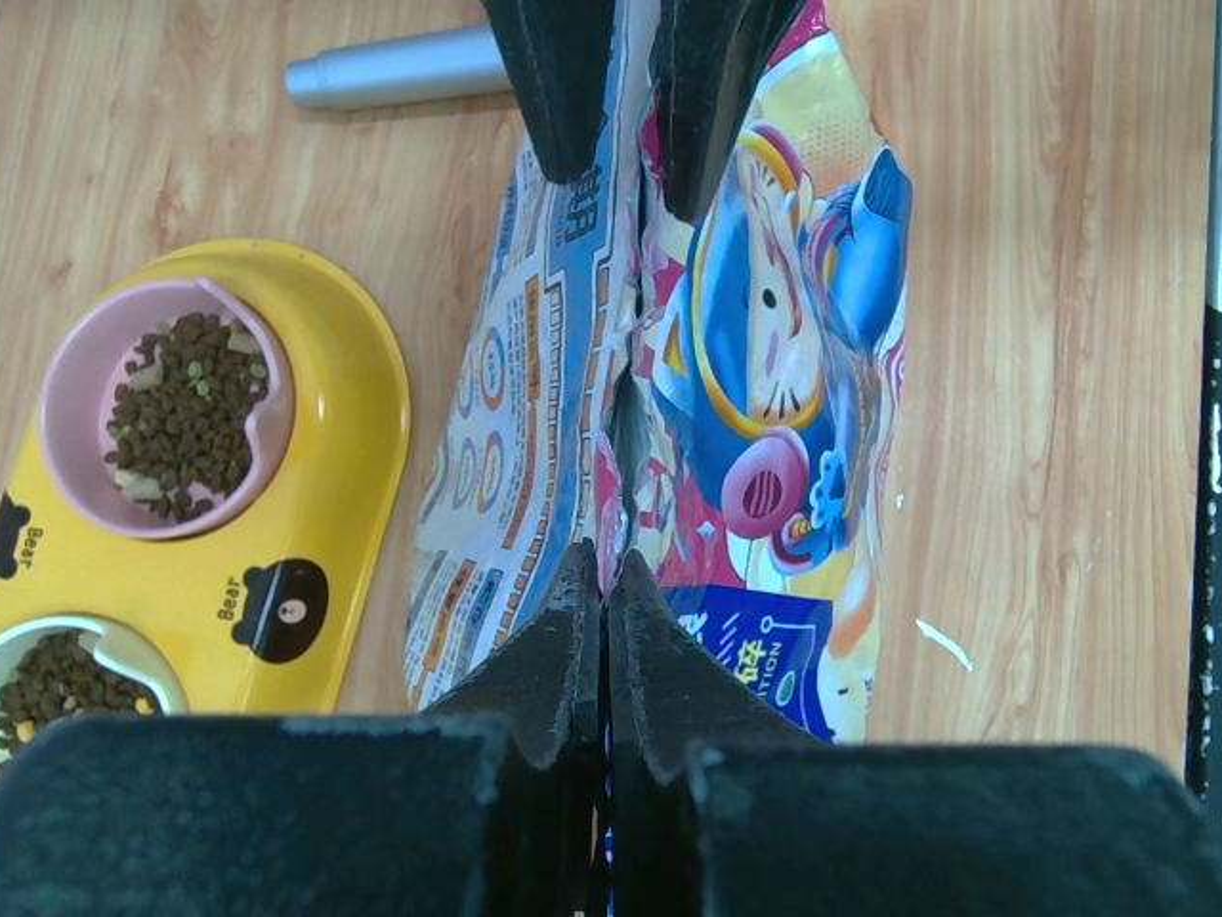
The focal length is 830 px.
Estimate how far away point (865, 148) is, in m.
0.249
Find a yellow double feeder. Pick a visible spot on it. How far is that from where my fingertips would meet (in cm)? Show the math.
Where the fingertips would meet: at (606, 563), depth ≈ 14.9 cm
Yellow double feeder: at (344, 438), depth ≈ 40.8 cm
Forward = object depth - fingertip depth = 40.8 - 14.9 = 25.9 cm
Right of the fingertips ≈ -13.2 cm
Down from the fingertips ≈ -3.1 cm
Distance = √(forward² + right² + down²) = √(25.9² + (-13.2)² + (-3.1)²) = 29.2 cm
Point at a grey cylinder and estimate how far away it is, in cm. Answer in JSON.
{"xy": [390, 67], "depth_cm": 43.6}
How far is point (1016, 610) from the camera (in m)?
0.394
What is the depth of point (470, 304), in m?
0.443
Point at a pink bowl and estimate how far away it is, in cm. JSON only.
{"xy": [182, 411], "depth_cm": 41.4}
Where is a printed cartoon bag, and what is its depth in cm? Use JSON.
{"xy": [785, 381], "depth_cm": 22.3}
